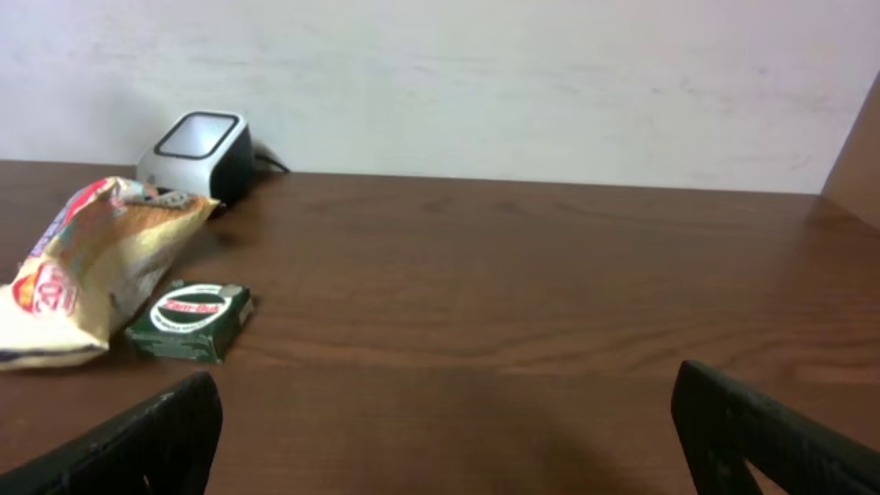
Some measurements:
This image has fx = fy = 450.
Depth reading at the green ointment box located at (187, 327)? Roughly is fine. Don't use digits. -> Three hundred twelve millimetres.
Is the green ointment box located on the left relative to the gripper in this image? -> Yes.
